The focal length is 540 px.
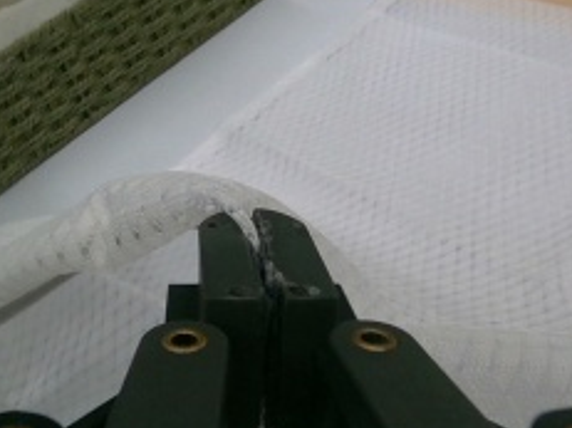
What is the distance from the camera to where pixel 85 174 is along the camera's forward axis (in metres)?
0.317

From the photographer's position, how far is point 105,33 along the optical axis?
32.7cm

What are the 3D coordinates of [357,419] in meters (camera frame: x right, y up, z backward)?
(0.008, -0.025, -0.065)

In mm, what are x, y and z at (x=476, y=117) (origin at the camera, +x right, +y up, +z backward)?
(100, 51, -305)

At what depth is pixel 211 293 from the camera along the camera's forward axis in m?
0.081

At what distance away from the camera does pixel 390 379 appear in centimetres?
6.6

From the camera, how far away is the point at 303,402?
0.269ft

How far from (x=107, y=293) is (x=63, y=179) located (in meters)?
0.111

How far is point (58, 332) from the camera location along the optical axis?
0.751 ft

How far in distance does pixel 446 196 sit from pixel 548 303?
6.7 centimetres

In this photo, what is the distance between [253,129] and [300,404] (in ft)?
0.837

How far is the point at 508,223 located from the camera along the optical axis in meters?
0.256

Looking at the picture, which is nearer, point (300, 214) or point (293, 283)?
point (293, 283)

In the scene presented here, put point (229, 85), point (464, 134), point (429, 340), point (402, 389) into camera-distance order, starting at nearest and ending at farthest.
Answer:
1. point (402, 389)
2. point (429, 340)
3. point (464, 134)
4. point (229, 85)

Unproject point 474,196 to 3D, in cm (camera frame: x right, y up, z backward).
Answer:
(8.7, 0.8, -26.8)

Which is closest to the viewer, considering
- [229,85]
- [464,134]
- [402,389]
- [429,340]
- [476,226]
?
[402,389]

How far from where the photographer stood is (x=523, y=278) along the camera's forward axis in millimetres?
236

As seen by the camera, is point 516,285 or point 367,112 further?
point 367,112

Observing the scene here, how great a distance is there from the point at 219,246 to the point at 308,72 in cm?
27.5

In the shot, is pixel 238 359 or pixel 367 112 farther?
pixel 367 112

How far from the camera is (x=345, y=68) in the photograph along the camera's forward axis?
0.352m

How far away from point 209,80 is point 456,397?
1.077 ft

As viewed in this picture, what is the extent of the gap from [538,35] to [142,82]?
248mm
